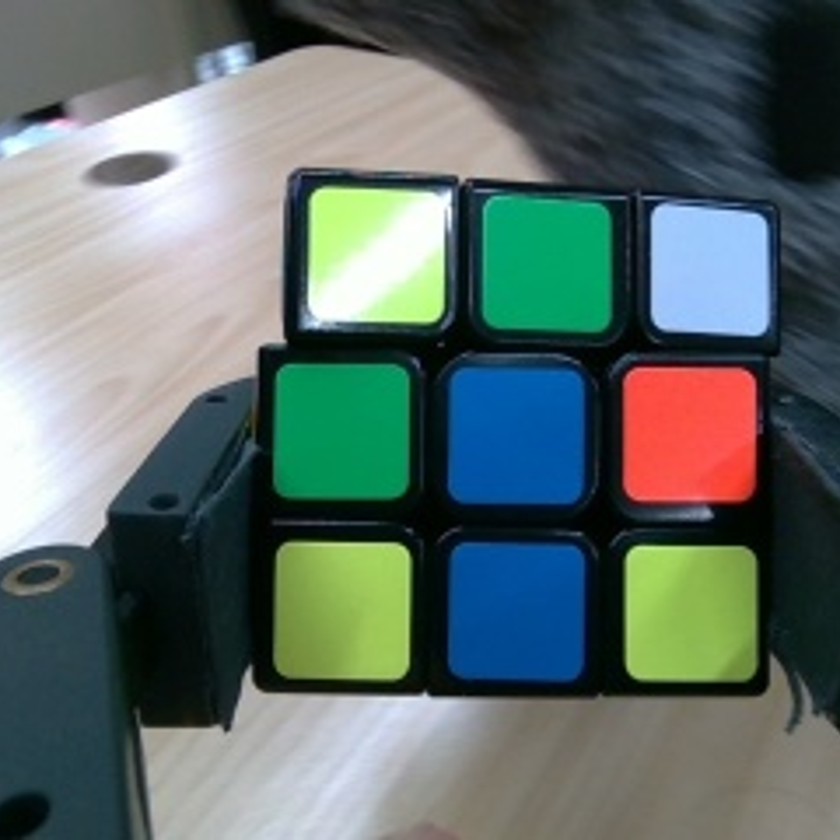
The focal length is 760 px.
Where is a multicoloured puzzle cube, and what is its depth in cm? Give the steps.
Location: (516, 463)
Endpoints: (257, 429), (764, 445)
Span in pixels = √((764 − 257)² + (445 − 429)²) = 507 px
Real span ≈ 6.0 cm
Depth = focal length × real span / span in pixels = 760 × 6.0 / 507 = 9.0 cm
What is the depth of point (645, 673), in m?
0.086
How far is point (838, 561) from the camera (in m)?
0.075
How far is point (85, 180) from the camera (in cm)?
42.1
